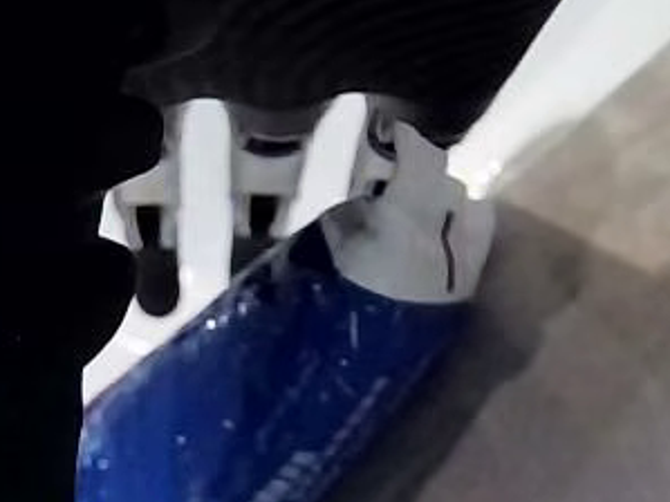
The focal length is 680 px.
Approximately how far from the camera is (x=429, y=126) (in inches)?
3.27

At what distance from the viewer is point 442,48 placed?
0.224 feet

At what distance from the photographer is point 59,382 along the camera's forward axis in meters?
0.048

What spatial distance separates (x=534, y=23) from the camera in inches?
3.29

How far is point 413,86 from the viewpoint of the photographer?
0.073 metres
